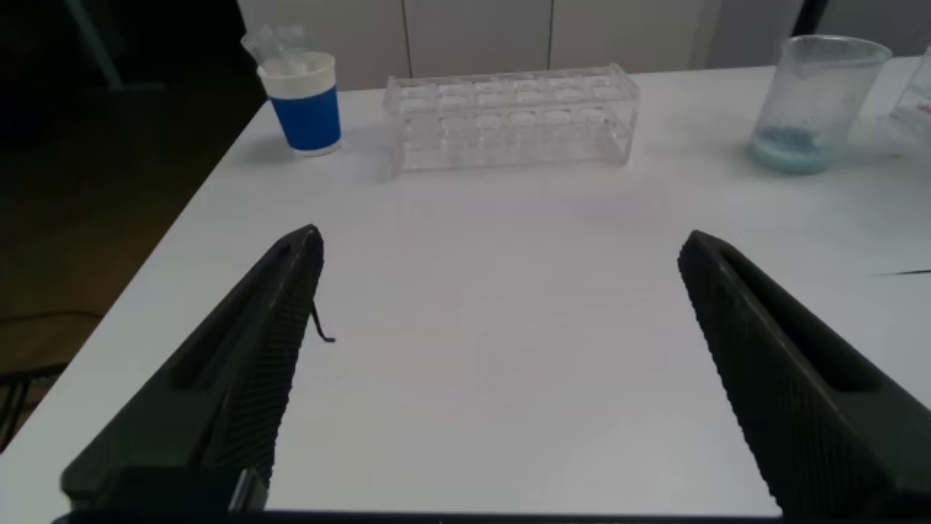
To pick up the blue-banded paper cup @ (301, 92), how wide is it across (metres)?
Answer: about 0.063m
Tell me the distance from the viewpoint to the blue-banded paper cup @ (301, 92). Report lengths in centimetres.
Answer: about 46.5cm
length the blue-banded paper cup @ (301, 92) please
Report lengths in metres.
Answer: about 0.098m
